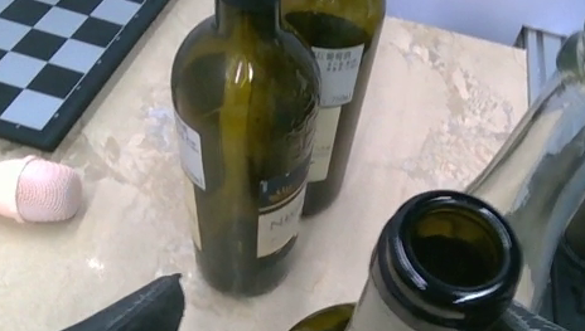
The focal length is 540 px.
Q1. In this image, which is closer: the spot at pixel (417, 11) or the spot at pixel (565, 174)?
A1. spot at pixel (565, 174)

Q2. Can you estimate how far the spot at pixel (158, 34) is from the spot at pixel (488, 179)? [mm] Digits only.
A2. 456

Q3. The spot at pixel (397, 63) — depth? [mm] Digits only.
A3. 577

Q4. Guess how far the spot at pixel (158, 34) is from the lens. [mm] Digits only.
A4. 571

